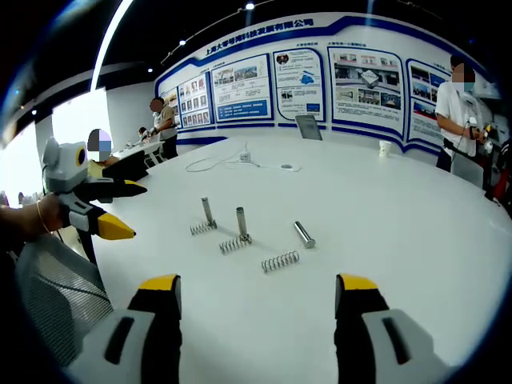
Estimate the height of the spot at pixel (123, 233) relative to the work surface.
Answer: 100 mm
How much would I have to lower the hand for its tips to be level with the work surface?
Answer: 76 mm
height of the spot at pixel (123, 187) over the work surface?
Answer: 117 mm
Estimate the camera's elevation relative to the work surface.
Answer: 192 mm
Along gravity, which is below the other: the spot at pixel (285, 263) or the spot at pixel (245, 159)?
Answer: the spot at pixel (285, 263)
